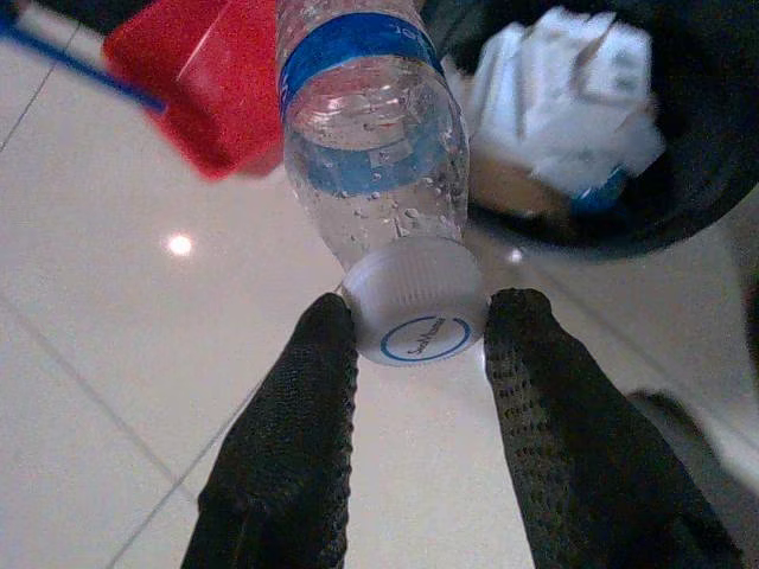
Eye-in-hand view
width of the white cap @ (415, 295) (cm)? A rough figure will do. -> 3 cm
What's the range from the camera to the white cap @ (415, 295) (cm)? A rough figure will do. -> 9 cm
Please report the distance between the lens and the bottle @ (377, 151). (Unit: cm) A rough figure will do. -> 12 cm
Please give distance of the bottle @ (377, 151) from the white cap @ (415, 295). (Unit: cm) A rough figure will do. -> 5 cm
